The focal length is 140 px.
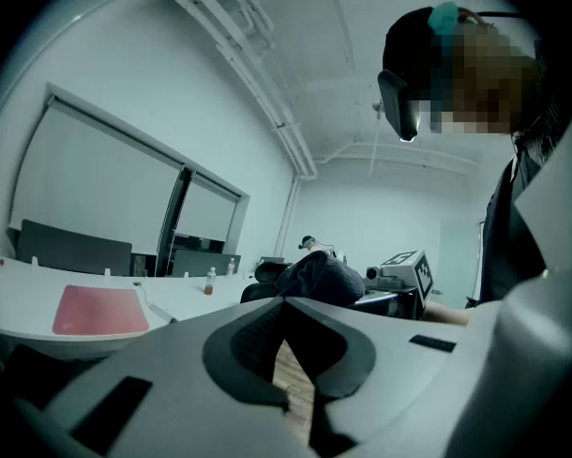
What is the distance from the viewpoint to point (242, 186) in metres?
1.598

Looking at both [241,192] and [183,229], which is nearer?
[183,229]

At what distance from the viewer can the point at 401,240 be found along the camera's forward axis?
7.103ft

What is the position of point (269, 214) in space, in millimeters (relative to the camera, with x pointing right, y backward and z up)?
(-263, -2250, 234)

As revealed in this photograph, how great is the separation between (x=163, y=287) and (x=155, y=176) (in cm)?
85.5

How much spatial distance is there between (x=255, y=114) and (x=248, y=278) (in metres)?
2.089

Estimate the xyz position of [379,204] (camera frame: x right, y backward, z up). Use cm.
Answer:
(179.1, -243.3, 47.7)

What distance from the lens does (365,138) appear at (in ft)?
7.798

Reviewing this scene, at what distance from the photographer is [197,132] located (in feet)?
3.169

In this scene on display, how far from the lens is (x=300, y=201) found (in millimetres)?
2989

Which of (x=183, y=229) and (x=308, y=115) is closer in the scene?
(x=183, y=229)

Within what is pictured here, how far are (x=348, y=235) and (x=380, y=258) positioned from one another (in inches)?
28.19

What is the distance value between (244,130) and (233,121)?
0.199 metres

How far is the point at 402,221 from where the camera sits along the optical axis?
7.295ft

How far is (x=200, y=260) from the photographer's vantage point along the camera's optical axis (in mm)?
1136

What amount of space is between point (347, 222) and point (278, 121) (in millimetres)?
2054

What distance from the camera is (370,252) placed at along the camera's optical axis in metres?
2.317

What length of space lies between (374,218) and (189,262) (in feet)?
9.417

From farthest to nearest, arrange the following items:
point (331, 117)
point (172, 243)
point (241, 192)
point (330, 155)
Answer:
point (330, 155)
point (331, 117)
point (241, 192)
point (172, 243)

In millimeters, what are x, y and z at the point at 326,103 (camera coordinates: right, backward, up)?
(683, -1839, 2058)

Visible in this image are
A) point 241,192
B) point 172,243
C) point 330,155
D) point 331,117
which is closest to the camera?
point 172,243

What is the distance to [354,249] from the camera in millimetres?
2430
